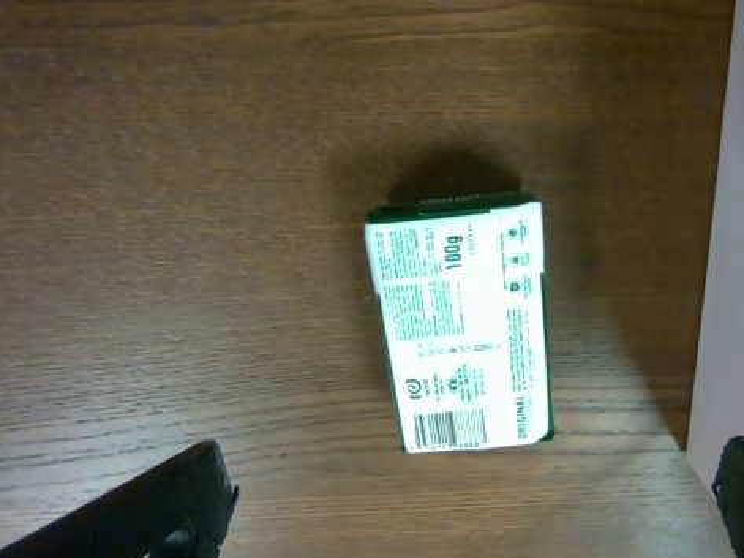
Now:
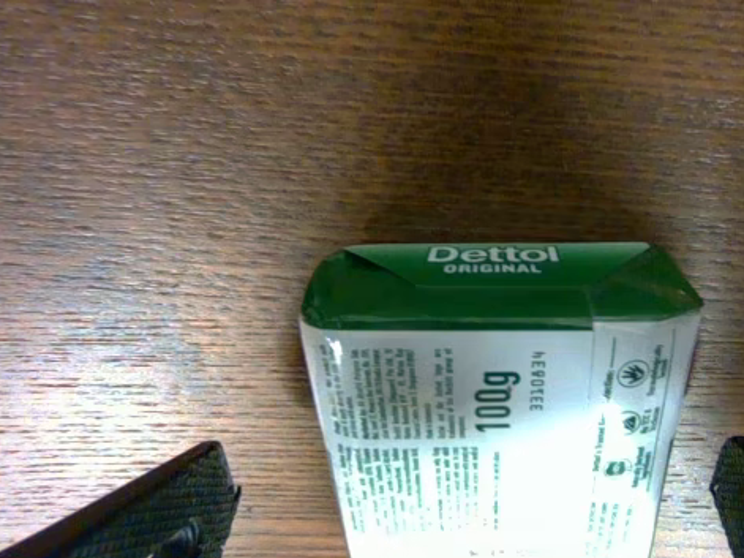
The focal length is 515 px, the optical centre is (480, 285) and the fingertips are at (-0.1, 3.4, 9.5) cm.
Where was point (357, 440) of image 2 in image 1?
[393, 280]
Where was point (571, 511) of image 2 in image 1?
[497, 316]
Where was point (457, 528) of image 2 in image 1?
[444, 333]
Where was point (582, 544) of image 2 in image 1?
[507, 338]
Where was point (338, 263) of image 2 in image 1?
[376, 208]
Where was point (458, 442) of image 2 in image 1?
[439, 277]
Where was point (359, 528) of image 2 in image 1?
[395, 338]
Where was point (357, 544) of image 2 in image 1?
[395, 349]
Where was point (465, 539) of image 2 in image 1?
[448, 341]
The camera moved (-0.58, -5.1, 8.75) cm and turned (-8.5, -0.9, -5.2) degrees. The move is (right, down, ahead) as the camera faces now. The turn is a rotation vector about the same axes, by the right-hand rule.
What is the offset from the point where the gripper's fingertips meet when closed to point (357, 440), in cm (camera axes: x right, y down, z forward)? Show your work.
Match in image 1: (393, 280)
Lens distortion: small
With the camera's turn undone = (393, 280) rotated by (8.5, 0.9, 5.2) degrees = (404, 195)
Disparity in y = 195 - 440 = -245 px
Pixels from centre = 195 - 285 = -90 px
Depth = (focal length * move down - pixels from centre * move ahead) / disparity = (515 * (-5.1) - (-90) * 8.75) / (-245) = (-2626.5 - (-787.5)) / (-245) = -1839 / (-245) = 7.5 cm
Right of the camera = (x - centre x) * depth / focal length = (357 - 480) * 7.5 / 515 = -1.8 cm
Down from the camera = (y - centre y) * depth / focal length = (440 - 285) * 7.5 / 515 = 2.3 cm
Offset = (right, down, depth) - fingertips = (-1.8, 2.3, 7.5) - (-0.1, 3.4, 9.5) = (-1.7, -1.1, -2.0) cm
Is that point where the fingertips would close? no
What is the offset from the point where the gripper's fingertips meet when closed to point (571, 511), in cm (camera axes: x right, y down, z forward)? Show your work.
Match in image 1: (497, 316)
Lens distortion: small
With the camera's turn undone = (497, 316) rotated by (8.5, 0.9, 5.2) degrees = (506, 241)
Disparity in y = 241 - 511 = -270 px
Pixels from centre = 241 - 285 = -44 px
Depth = (focal length * move down - pixels from centre * move ahead) / disparity = (515 * (-5.1) - (-44) * 8.75) / (-270) = (-2626.5 - (-385)) / (-270) = -2241.5 / (-270) = 8.3 cm
Right of the camera = (x - centre x) * depth / focal length = (571 - 480) * 8.3 / 515 = 1.5 cm
Down from the camera = (y - centre y) * depth / focal length = (511 - 285) * 8.3 / 515 = 3.6 cm
Offset = (right, down, depth) - fingertips = (1.5, 3.6, 8.3) - (-0.1, 3.4, 9.5) = (1.6, 0.2, -1.2) cm
Is that point where the fingertips would close? yes
